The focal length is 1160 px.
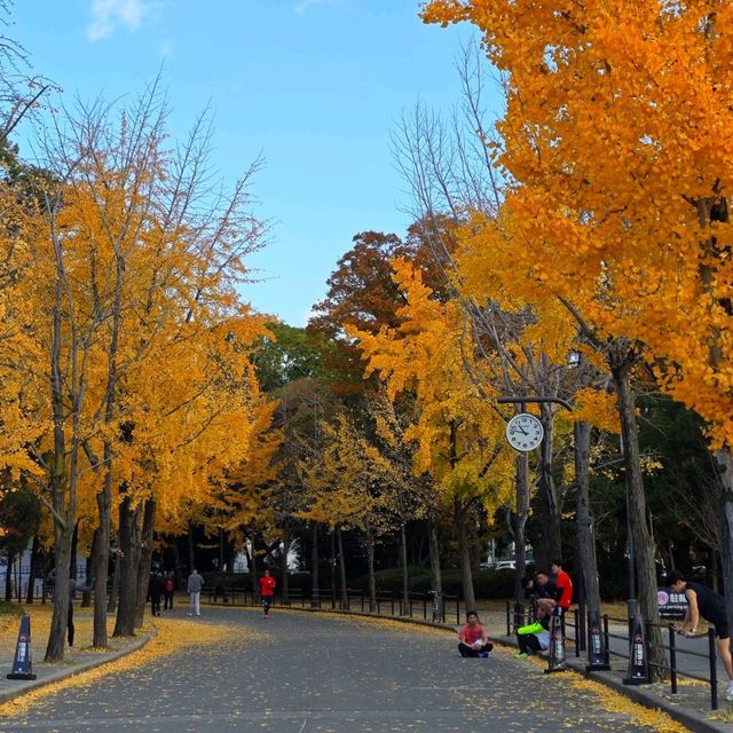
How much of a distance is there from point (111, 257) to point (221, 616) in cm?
2461

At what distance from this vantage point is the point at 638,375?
1719 centimetres

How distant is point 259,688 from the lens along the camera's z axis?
54.7ft

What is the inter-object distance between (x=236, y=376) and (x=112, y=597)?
75.9 ft

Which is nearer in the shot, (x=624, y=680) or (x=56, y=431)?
(x=624, y=680)

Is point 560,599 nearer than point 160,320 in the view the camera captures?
Yes

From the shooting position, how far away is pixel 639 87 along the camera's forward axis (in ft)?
41.0

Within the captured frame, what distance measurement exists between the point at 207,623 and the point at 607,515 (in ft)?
55.4

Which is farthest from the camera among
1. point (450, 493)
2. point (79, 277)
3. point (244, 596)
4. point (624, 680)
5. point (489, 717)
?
point (244, 596)

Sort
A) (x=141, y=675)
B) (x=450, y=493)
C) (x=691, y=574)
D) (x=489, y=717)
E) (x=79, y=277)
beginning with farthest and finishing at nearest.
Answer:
(x=691, y=574)
(x=450, y=493)
(x=79, y=277)
(x=141, y=675)
(x=489, y=717)

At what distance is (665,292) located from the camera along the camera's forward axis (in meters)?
12.2

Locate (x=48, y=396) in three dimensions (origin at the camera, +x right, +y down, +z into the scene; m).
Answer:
(-6.97, 0.67, 25.38)

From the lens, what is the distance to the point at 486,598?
1971 inches

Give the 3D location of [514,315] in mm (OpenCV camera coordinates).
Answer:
(3412, -1173, 26609)

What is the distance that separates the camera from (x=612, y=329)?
1294 cm

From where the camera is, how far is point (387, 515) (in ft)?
153

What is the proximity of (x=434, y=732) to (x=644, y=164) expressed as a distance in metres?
6.42

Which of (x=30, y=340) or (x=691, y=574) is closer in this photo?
(x=30, y=340)

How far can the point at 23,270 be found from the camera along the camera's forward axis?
779 inches

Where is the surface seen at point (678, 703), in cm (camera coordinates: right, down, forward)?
(356, 385, 1319)

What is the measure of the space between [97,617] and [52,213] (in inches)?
346

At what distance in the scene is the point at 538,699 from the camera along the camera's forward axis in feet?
50.2

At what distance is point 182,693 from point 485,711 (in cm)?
476
